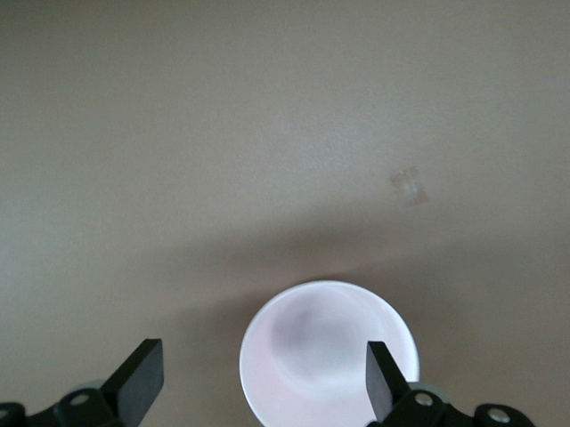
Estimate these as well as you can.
**Question:** Is point (x=537, y=44) less than 0.1 meters from the camera?
**Answer:** no

**Question:** Work out how far point (x=103, y=89) is from the camera's viewpoint. (Unit: m)
**Answer:** From where the picture was taken, point (x=103, y=89) is about 0.270 meters away.

**Question:** Say the depth of point (x=5, y=147). (Unit: m)
**Answer:** The camera is separated from point (x=5, y=147) by 0.278 meters.

**Question:** How far from the camera would you say point (x=206, y=180) is? (Unit: m)
**Answer:** The distance between the lens and point (x=206, y=180) is 0.271 meters.

**Question:** From the camera, how far is point (x=525, y=395)? (Unit: m)
**Answer:** The z-distance from the camera to point (x=525, y=395) is 0.268 meters.

**Question:** What's the depth to point (x=37, y=377)? (Unit: m)
**Answer:** Looking through the camera, point (x=37, y=377) is about 0.291 meters away.

**Question:** Quick one: depth of point (x=319, y=35)? (Unit: m)
**Answer:** Point (x=319, y=35) has a depth from the camera of 0.258 meters.

